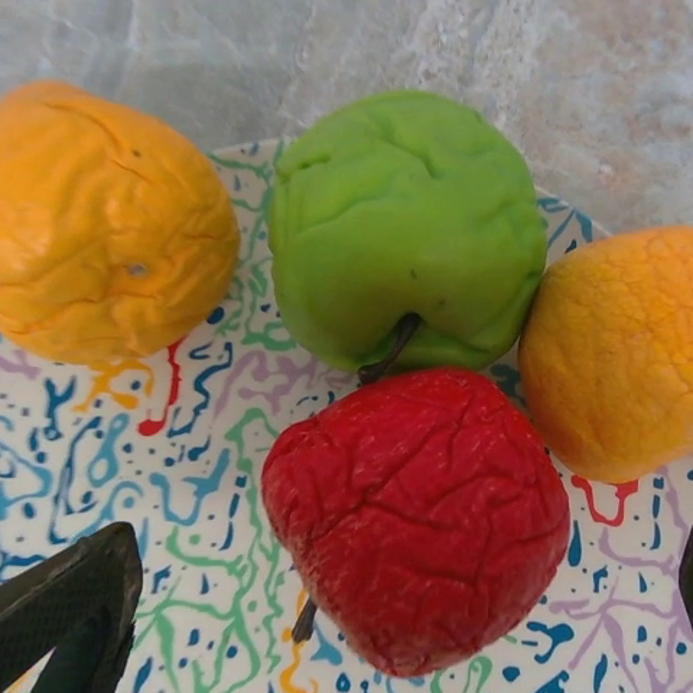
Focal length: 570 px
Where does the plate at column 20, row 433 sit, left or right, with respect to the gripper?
left
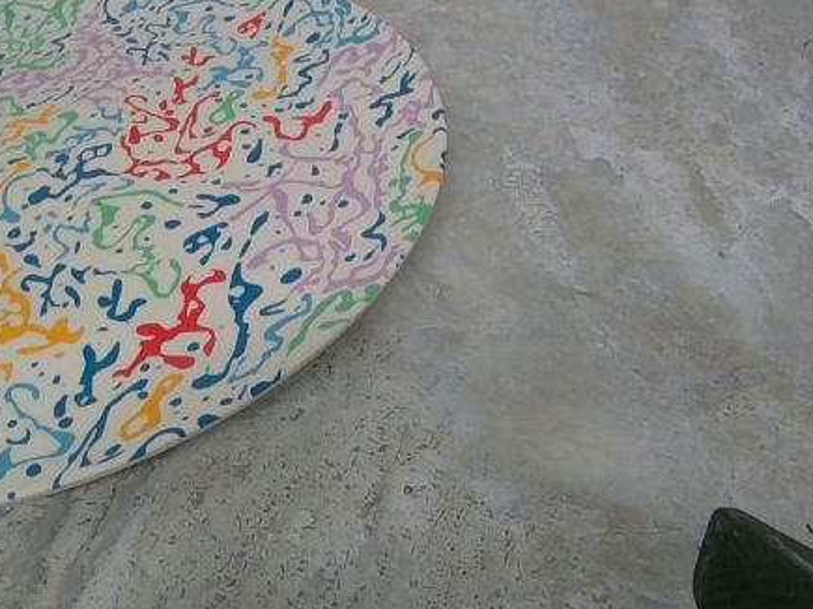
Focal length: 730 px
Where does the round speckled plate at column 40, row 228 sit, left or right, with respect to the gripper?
left
